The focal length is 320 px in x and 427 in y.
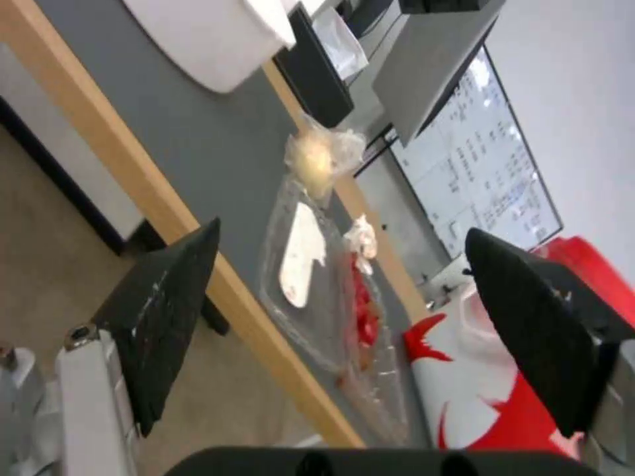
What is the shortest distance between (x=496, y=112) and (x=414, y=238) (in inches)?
50.48

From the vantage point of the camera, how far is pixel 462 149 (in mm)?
3064

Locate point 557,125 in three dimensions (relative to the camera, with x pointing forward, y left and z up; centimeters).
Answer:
(280.5, -212.0, 76.4)

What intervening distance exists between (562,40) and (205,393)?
3.282 metres

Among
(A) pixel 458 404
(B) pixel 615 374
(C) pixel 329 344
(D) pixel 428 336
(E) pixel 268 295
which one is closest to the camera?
(B) pixel 615 374

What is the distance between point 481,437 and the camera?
39.8 cm

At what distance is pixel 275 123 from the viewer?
1.628 feet

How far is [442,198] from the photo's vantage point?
3288 millimetres

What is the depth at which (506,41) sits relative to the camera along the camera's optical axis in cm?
269.0

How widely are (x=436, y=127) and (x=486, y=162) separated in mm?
549

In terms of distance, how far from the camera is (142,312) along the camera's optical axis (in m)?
0.077

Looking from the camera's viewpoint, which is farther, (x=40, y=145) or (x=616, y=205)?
(x=616, y=205)

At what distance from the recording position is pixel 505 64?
2736mm

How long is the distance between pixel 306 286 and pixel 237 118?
176mm

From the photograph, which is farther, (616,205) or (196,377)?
(616,205)

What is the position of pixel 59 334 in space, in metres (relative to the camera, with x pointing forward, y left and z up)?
(0.854, 0.686, -0.187)

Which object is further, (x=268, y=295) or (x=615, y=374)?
(x=268, y=295)

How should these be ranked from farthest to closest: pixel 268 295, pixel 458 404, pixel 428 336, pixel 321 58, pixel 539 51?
pixel 539 51 > pixel 321 58 > pixel 428 336 > pixel 458 404 > pixel 268 295

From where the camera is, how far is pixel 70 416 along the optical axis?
0.060 meters

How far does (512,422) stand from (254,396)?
3.720 feet

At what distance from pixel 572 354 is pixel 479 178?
11.350 feet

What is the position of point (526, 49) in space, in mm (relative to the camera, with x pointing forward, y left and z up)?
(2684, -1762, 1206)

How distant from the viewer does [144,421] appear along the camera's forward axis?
7.9 centimetres
